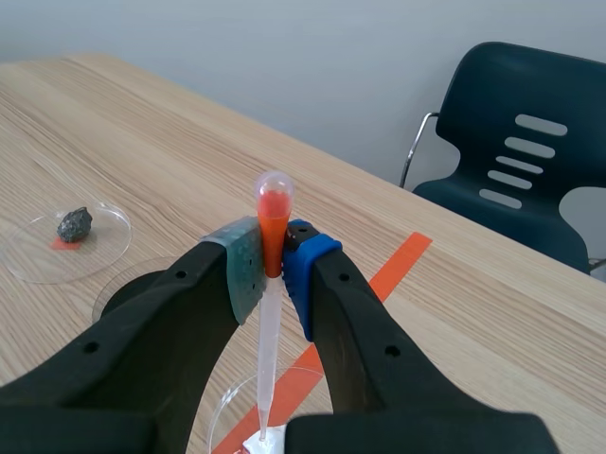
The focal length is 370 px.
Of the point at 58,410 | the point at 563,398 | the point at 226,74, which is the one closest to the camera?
the point at 58,410

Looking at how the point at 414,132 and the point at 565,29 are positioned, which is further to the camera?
the point at 414,132

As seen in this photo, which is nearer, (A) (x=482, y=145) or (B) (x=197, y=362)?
(B) (x=197, y=362)

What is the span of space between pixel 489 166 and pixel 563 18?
0.345m

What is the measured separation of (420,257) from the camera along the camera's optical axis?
0.336 m

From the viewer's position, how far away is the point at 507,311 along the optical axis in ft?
0.972

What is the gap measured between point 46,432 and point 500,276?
0.350 meters

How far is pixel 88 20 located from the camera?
2.888 ft

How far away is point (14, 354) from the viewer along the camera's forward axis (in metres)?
0.225

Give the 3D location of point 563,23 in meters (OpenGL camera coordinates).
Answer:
(0.547, 0.435, -0.784)

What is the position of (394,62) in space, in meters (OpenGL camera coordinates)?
(0.208, 0.398, -0.899)

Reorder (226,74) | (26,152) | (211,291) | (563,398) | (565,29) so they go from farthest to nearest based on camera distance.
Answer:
(226,74) > (565,29) > (26,152) > (563,398) > (211,291)

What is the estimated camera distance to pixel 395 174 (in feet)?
3.582

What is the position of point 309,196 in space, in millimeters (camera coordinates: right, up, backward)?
(0, 31, -392)

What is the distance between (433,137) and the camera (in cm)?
99.5

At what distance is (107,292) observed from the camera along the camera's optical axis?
0.268 metres

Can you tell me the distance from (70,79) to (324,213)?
0.485 meters

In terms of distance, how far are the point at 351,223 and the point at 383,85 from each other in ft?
2.269

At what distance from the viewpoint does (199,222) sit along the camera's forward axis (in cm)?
34.0

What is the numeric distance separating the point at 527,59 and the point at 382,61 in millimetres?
317

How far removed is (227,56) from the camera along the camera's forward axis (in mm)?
938

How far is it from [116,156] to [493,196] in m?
0.921
